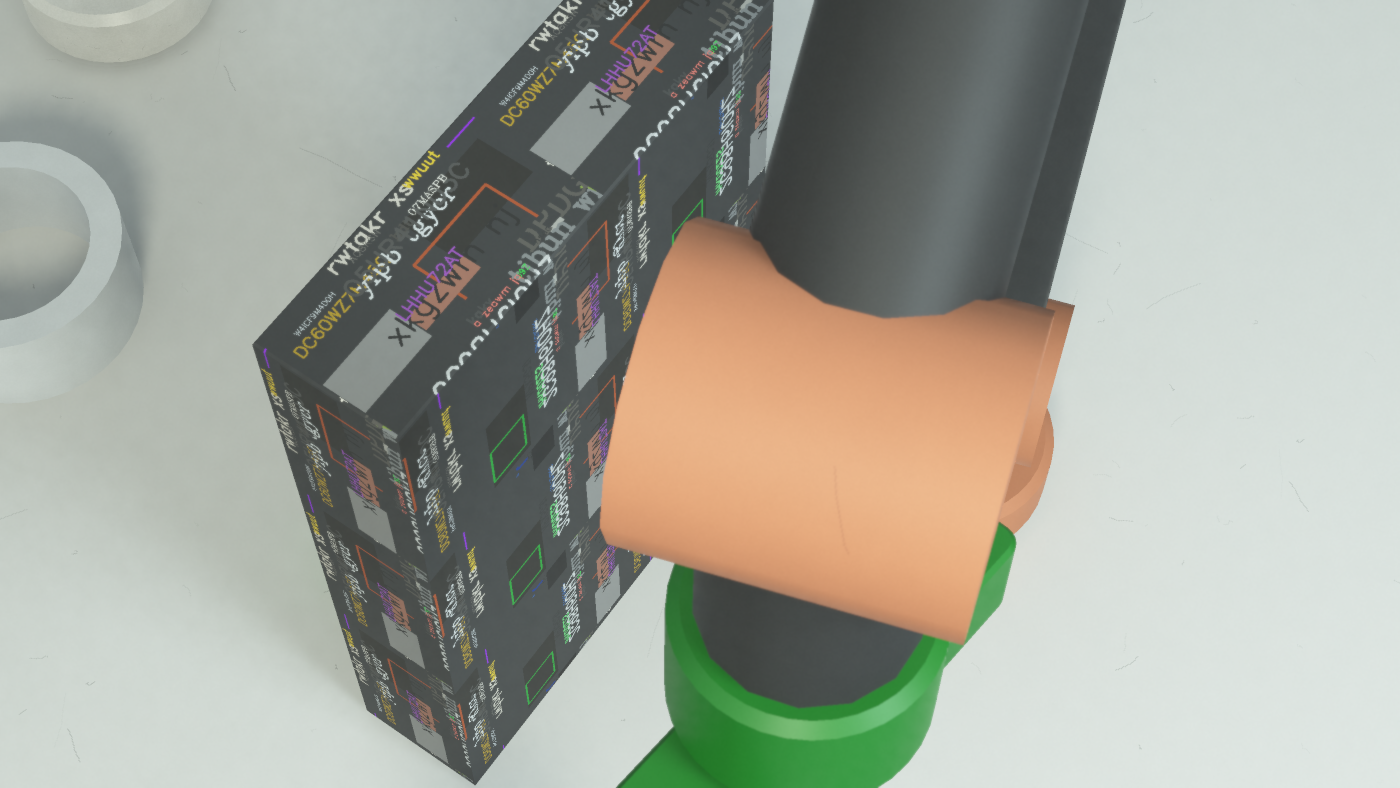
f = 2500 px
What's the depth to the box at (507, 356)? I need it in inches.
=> 30.2 inches.
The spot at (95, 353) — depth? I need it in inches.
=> 42.0 inches.
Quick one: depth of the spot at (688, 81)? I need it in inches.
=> 30.9 inches.
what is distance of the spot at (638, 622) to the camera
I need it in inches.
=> 40.4 inches.
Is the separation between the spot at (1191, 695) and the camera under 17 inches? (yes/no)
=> No.
